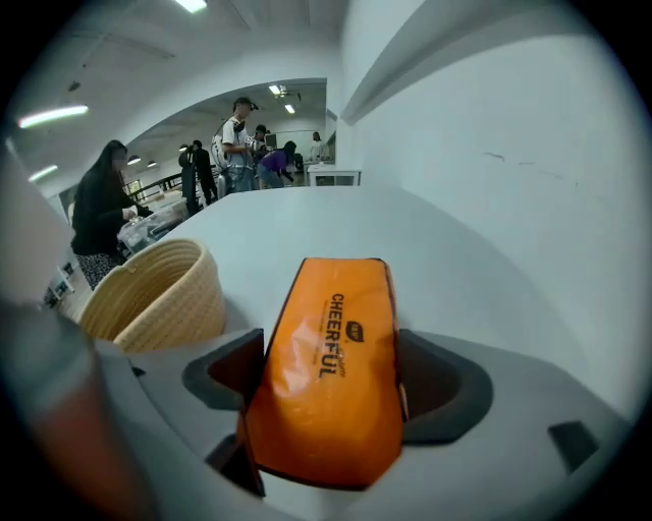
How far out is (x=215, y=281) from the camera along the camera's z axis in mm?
148

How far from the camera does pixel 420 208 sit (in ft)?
1.667

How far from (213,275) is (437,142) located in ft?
2.645

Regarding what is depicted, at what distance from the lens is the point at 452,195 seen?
44.0 centimetres

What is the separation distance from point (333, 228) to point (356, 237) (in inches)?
2.66

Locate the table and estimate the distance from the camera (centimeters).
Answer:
[305, 224], 39.6 centimeters

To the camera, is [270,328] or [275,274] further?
[275,274]

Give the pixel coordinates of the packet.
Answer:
[332,387]

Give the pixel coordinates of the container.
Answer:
(153, 295)

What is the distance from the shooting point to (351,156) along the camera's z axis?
6.426 feet

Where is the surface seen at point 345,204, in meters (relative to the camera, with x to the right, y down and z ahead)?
(0.069, -0.192, 0.535)

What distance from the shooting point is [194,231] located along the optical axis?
391 millimetres

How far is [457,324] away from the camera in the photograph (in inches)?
6.12

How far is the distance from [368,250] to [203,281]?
0.266 metres

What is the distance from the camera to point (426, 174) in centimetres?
56.8

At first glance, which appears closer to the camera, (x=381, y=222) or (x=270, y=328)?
(x=270, y=328)

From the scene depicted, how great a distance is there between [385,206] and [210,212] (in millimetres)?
697

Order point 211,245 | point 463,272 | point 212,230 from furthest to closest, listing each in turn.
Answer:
point 212,230 → point 211,245 → point 463,272

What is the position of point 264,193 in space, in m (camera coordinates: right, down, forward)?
(-0.315, -0.319, 0.709)

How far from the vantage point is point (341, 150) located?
2070 mm
